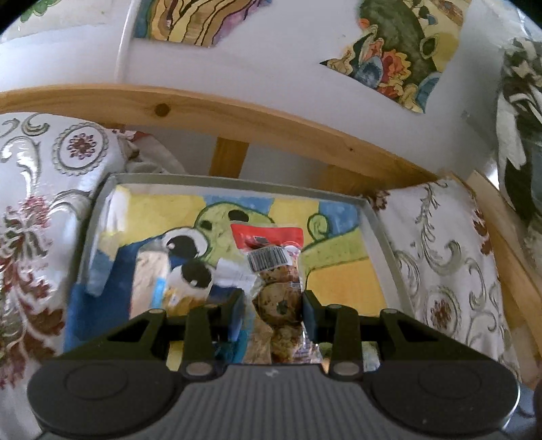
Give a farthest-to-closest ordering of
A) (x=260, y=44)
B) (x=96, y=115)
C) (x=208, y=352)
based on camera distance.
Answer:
(x=260, y=44), (x=96, y=115), (x=208, y=352)

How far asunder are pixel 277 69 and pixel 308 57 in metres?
0.053

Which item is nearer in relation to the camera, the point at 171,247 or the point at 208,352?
the point at 208,352

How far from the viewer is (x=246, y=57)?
0.972 ft

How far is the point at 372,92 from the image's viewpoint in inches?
14.17

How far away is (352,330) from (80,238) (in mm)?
237

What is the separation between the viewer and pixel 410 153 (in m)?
0.456

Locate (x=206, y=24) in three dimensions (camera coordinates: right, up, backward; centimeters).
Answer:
(-9.4, 29.2, -24.8)

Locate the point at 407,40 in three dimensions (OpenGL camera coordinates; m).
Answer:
(0.228, 0.334, -0.286)

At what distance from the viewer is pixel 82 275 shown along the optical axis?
0.561ft

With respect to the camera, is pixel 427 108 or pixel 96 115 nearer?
pixel 96 115

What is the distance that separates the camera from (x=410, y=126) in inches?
16.25

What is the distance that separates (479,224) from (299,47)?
0.392 m

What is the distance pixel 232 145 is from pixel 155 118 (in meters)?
0.115

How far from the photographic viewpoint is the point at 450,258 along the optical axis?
11.75 inches

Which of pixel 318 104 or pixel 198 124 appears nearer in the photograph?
pixel 198 124

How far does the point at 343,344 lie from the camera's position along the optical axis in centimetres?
7.1

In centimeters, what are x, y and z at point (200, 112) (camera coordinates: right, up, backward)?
(-9.5, 15.8, -28.7)

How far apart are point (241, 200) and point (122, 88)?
0.727ft

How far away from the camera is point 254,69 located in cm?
31.3

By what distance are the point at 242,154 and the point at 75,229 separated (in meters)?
0.242

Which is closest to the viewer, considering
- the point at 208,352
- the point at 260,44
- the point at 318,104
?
the point at 208,352

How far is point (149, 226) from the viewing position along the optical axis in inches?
9.89
